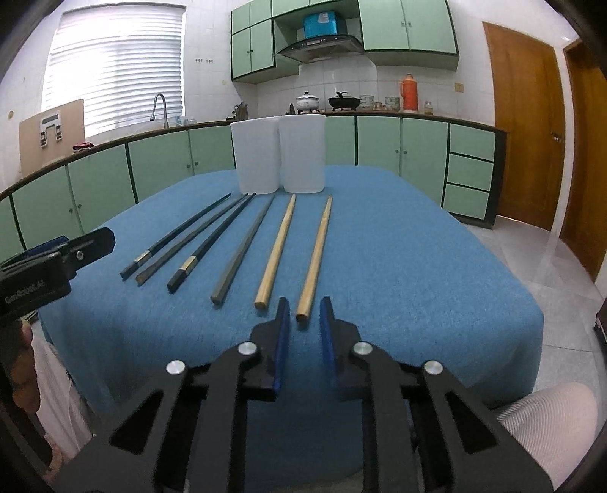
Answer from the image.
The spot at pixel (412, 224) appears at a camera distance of 23.8cm.
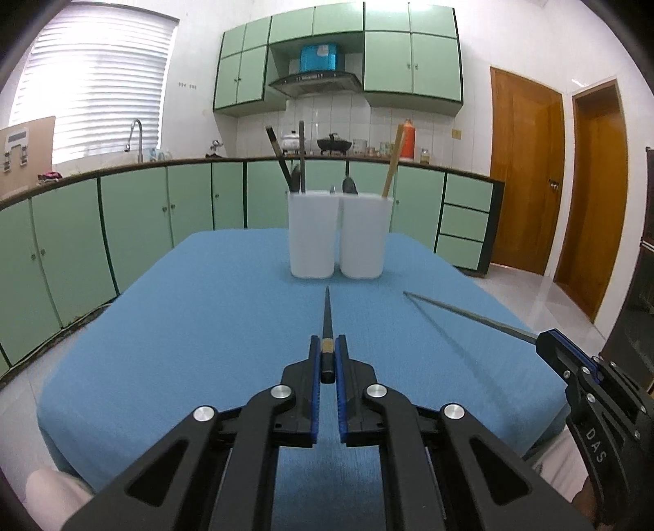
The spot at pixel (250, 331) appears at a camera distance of 24.3cm.
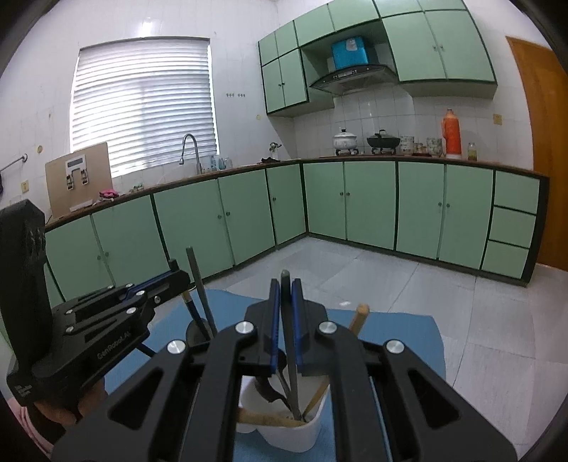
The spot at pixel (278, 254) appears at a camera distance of 193.4cm.
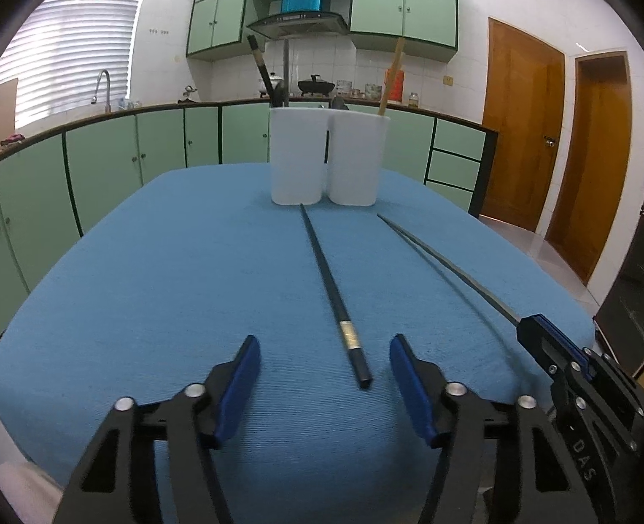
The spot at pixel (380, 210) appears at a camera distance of 33.0cm.
